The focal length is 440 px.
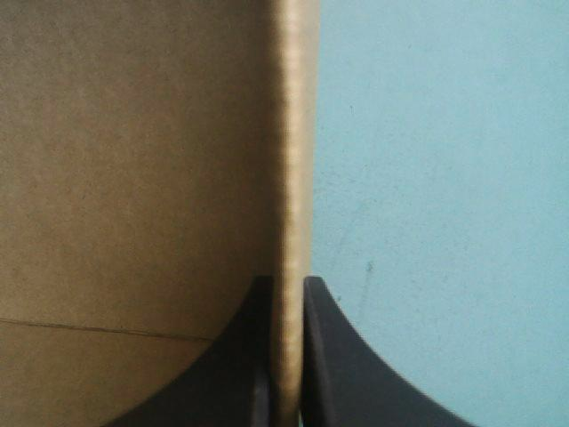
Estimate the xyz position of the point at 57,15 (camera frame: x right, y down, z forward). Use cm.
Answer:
(-8.0, -6.3, 15.7)

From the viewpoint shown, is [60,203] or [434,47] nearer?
[60,203]

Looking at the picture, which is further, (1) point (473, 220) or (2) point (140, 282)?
(1) point (473, 220)

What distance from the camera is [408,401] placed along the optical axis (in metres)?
0.066

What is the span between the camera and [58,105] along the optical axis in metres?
0.163

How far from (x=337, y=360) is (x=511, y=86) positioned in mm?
433

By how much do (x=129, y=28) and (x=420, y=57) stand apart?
33.4cm

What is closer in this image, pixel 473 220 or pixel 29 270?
pixel 29 270

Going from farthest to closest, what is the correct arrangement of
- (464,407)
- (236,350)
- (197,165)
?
(464,407) > (197,165) > (236,350)

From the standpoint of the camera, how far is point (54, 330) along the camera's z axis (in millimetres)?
180

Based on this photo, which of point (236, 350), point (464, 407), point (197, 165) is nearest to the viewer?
point (236, 350)

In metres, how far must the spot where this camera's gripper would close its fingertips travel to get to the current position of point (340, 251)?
0.259

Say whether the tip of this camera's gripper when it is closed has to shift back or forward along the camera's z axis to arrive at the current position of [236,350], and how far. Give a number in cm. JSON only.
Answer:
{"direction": "back", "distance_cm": 4.1}

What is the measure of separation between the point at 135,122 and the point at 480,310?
34.0 cm

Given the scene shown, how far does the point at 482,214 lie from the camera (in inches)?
15.78

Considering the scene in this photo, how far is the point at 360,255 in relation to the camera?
0.377 meters

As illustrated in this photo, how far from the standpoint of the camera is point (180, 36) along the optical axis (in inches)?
6.02

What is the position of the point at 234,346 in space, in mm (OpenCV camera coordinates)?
(-9, 29, 83)

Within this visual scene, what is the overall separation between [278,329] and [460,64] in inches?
16.01

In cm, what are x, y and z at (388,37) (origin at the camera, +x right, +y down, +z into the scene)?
(10.1, -14.8, 42.3)

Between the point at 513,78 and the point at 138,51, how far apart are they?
1.301 feet

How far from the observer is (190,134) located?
16.0 centimetres

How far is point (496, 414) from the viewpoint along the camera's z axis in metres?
0.368

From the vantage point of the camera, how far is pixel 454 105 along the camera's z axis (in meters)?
0.419

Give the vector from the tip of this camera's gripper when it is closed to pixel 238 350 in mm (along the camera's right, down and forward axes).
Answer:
(-10, -3, -41)

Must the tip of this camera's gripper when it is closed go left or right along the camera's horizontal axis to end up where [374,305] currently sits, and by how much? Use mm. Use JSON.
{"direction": "right", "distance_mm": 76}

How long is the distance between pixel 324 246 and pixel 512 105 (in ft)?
0.764
